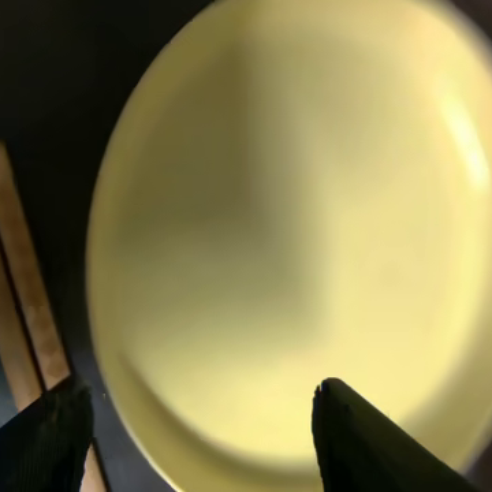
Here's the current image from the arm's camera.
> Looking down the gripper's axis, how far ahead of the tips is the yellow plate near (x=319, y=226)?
I'd say 2.8in.
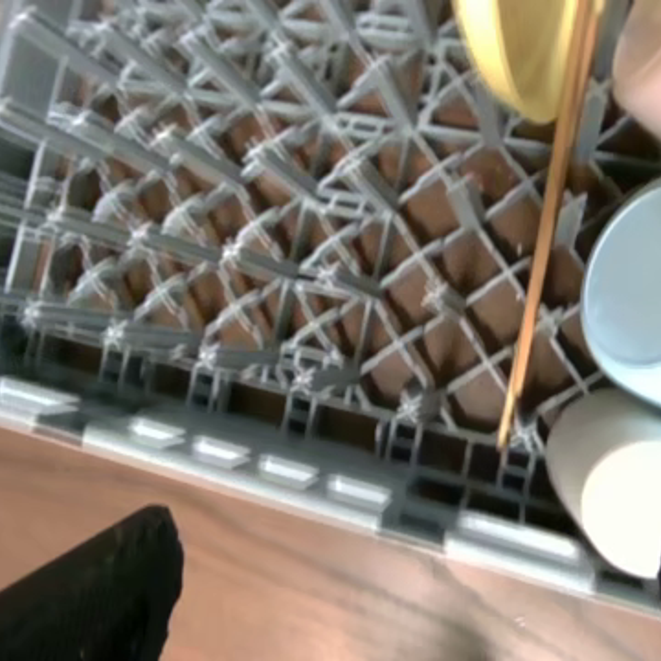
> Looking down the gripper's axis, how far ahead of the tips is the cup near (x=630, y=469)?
I'd say 4.8in.
